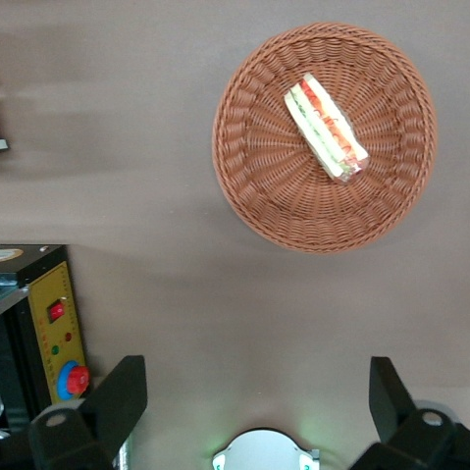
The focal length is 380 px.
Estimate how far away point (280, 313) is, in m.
0.633
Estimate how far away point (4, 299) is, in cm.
45.6
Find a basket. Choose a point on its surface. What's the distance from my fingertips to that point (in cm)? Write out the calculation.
Where the fingertips would meet: pixel (260, 362), depth ≈ 16.3 cm
Basket: pixel (274, 183), depth ≈ 55.4 cm
Ahead = object depth − fingertip depth = 55.4 − 16.3 = 39.1 cm
Right of the fingertips ≈ -1.0 cm
Down from the fingertips ≈ -13.5 cm
Distance = √(ahead² + right² + down²) = √(39.1² + (-1.0)² + (-13.5)²) = 41.4 cm
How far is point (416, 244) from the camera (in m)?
0.597
